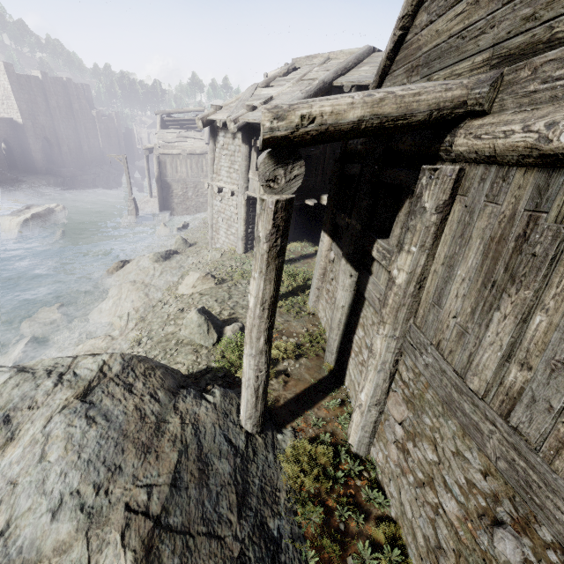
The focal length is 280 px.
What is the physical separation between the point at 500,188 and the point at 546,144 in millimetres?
562

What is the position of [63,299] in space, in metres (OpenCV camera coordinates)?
(-10.02, 0.79, 12.91)

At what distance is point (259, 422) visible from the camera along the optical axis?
475 centimetres

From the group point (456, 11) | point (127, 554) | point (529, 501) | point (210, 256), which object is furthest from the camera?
point (210, 256)

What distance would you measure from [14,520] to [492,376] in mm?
4749

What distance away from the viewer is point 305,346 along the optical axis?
7676 mm

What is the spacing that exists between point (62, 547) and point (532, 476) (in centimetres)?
420

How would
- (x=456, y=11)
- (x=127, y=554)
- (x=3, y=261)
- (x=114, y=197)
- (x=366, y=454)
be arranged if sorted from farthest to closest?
1. (x=114, y=197)
2. (x=3, y=261)
3. (x=366, y=454)
4. (x=456, y=11)
5. (x=127, y=554)

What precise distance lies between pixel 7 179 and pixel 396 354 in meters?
47.2

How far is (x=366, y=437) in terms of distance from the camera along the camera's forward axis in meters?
4.81

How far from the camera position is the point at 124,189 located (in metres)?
42.8

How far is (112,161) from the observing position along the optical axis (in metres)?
54.2

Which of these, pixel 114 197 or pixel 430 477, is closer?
pixel 430 477

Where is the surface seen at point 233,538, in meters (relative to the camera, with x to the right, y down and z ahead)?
(-0.58, 3.09, 3.41)

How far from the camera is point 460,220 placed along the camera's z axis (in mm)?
3141

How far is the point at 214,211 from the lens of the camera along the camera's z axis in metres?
14.9

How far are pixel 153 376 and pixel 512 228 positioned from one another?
522 centimetres

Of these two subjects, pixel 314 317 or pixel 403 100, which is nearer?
pixel 403 100

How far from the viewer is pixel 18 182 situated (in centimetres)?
3472

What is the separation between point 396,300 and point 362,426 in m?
2.37

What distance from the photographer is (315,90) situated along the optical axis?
10398mm

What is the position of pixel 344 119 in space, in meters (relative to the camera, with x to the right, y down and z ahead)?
(0.65, -1.71, 2.96)

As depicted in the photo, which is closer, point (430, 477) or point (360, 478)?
point (430, 477)
